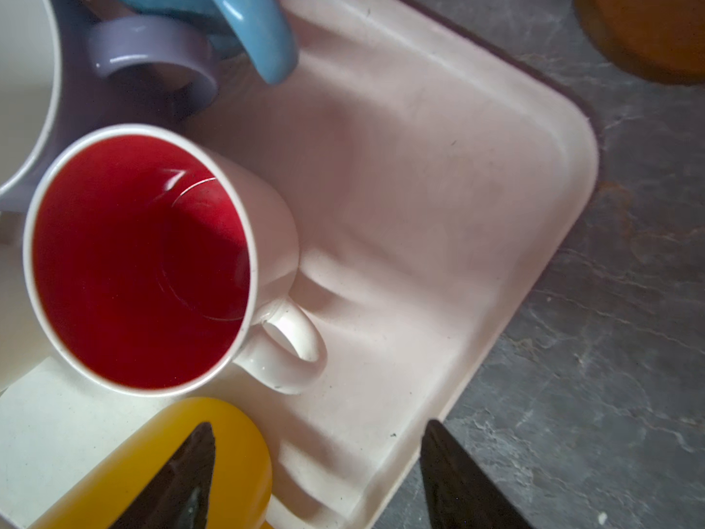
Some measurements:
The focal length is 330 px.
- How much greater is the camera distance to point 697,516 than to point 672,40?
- 3.0 centimeters
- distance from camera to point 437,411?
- 18.4 centimeters
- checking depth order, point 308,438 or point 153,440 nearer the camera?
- point 153,440
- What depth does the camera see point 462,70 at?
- 17.0 centimeters
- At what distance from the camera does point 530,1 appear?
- 17.2 centimeters
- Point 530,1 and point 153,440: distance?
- 26.7 centimeters
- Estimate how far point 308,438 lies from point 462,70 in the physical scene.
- 20.2 centimeters
